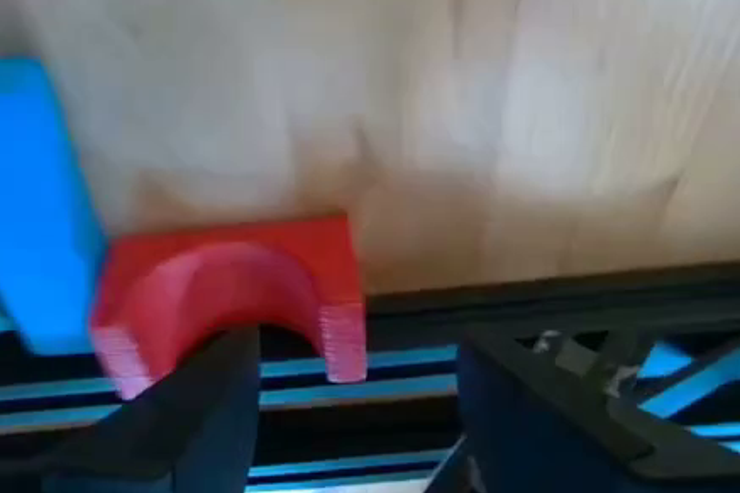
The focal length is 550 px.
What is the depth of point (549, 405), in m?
0.075
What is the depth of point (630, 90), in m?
0.114
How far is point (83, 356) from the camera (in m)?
0.148
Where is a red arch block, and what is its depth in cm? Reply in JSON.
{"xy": [197, 282], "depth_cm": 13.3}
